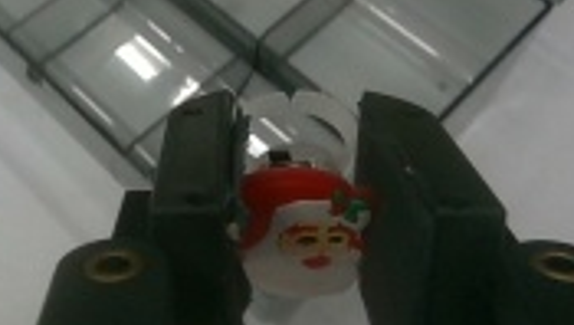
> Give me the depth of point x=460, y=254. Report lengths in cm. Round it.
approx. 7 centimetres
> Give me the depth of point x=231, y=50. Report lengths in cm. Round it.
approx. 25 centimetres
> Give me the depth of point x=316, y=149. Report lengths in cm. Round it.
approx. 9 centimetres
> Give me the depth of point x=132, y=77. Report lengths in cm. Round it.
approx. 24 centimetres
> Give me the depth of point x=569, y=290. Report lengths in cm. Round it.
approx. 7 centimetres
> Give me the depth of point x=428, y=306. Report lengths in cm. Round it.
approx. 8 centimetres
